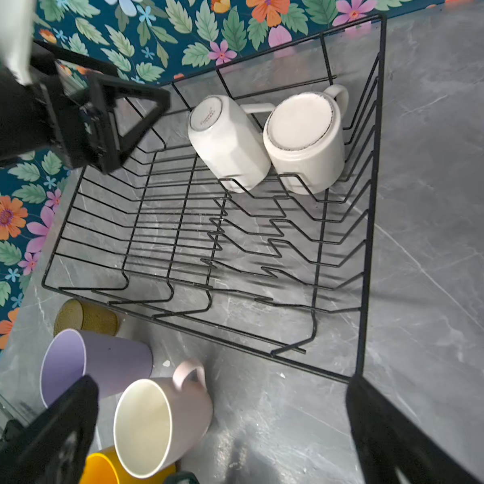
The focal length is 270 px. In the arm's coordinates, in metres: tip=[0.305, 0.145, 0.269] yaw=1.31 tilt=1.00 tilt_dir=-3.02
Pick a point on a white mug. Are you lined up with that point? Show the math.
White mug: pixel (145, 420)
Going straight down, the gripper lands at: (333, 378)
Error right in the picture ≈ -0.210 m
Error up in the picture ≈ -0.046 m
Picture right, in the arm's axes = (cos(yaw), sin(yaw)) = (cos(1.31), sin(1.31)) = (0.258, 0.966)
Picture up, in the arm's axes = (-sin(yaw), cos(yaw)) = (-0.966, 0.258)
Move = error right · picture right + error up · picture up = -0.210 · (0.258, 0.966) + (-0.046) · (-0.966, 0.258) = (-0.010, -0.215) m
New position = tip + move = (0.305, 0.145) + (-0.010, -0.215) = (0.295, -0.070) m
Length of the move = √((-0.010)² + (-0.215)²) = 0.215 m
Lined up (within 0.02 m)? 0.215 ≥ 0.02, so no
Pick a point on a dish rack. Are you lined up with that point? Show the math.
Dish rack: pixel (245, 269)
Going straight down, the gripper lands at: (333, 378)
Error right in the picture ≈ -0.095 m
Error up in the picture ≈ 0.130 m
Picture right, in the arm's axes = (cos(yaw), sin(yaw)) = (cos(1.31), sin(1.31)) = (0.258, 0.966)
Picture up, in the arm's axes = (-sin(yaw), cos(yaw)) = (-0.966, 0.258)
Move = error right · picture right + error up · picture up = -0.095 · (0.258, 0.966) + 0.130 · (-0.966, 0.258) = (-0.150, -0.058) m
New position = tip + move = (0.305, 0.145) + (-0.150, -0.058) = (0.155, 0.087) m
Length of the move = √((-0.150)² + (-0.058)²) = 0.161 m
Lined up (within 0.02 m)? 0.161 ≥ 0.02, so no
